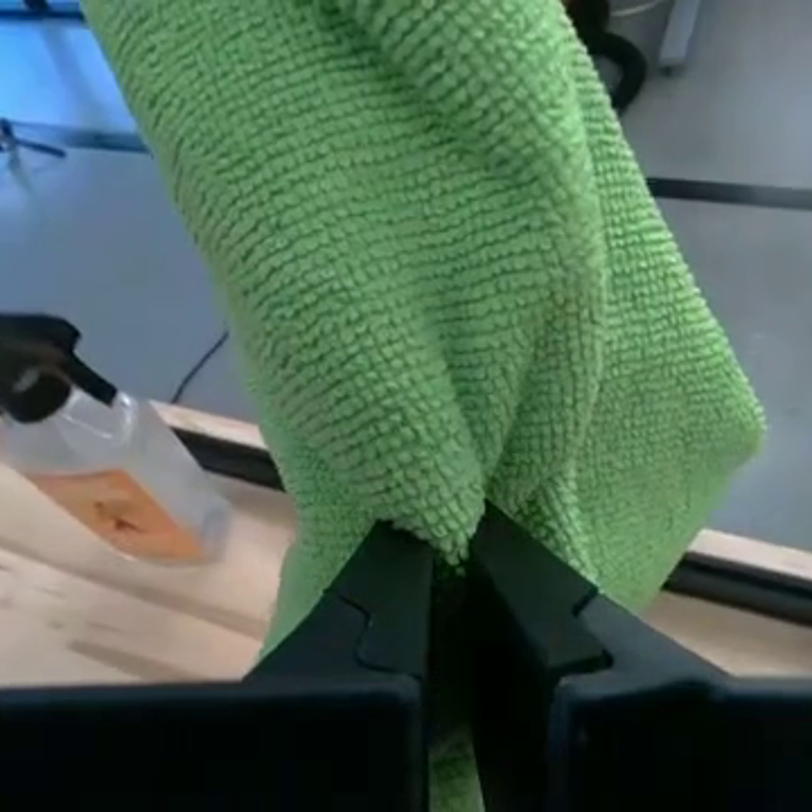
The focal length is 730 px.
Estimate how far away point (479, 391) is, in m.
0.10
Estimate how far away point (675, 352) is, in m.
0.12
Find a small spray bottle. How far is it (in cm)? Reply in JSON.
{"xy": [89, 440], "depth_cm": 36.8}
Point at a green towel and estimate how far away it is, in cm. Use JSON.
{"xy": [490, 357], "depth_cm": 9.5}
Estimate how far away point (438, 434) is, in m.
0.09
